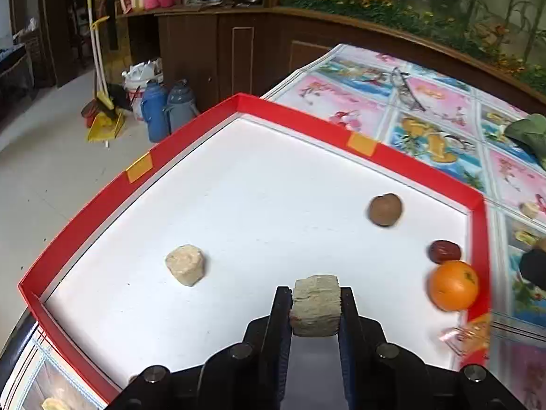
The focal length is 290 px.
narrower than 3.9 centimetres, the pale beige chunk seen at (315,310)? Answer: Yes
